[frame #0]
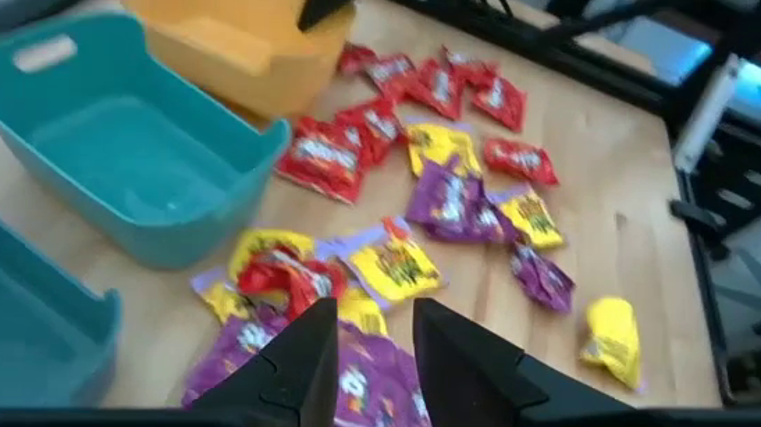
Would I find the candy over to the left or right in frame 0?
right
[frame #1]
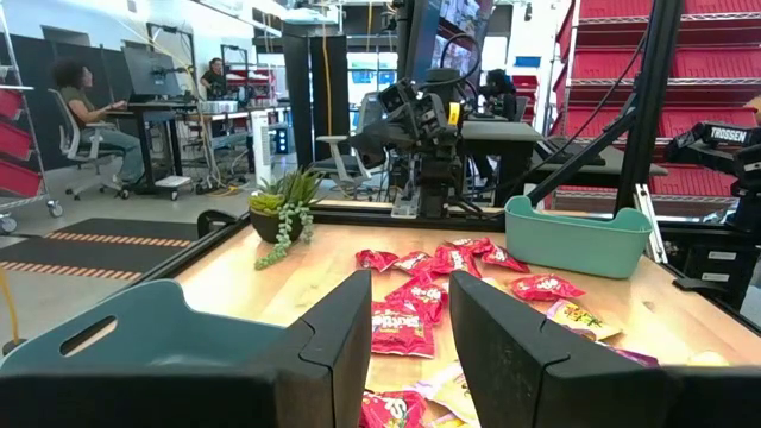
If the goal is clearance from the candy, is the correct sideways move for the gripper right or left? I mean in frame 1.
left
